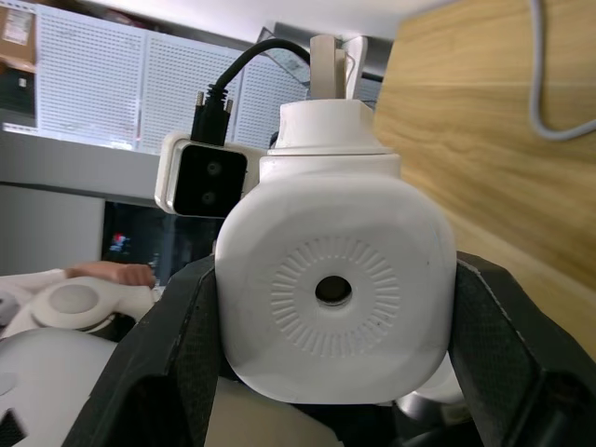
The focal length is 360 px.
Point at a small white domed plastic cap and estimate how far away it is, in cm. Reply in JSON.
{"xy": [323, 126], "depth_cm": 8.8}
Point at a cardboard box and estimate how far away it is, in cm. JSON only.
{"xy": [11, 27], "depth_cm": 125.9}
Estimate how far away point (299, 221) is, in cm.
8.0
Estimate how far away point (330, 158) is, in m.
0.086
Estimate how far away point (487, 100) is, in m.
0.382
